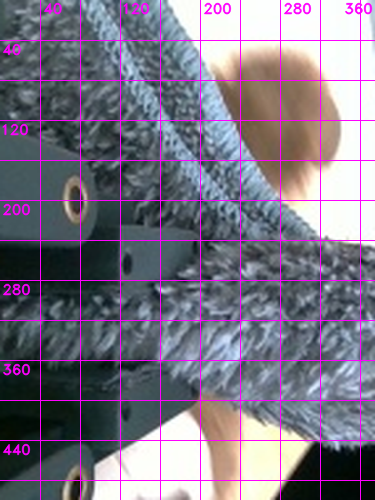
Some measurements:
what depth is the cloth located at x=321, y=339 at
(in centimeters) 10.3
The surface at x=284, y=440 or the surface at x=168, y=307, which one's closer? surface at x=168, y=307
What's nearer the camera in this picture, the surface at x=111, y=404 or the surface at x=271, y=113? surface at x=111, y=404
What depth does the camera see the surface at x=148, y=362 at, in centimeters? 9.4
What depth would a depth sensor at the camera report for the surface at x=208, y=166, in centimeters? 12.5
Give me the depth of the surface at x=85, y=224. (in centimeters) 7.8
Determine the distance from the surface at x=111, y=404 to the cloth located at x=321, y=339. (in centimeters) 4.2
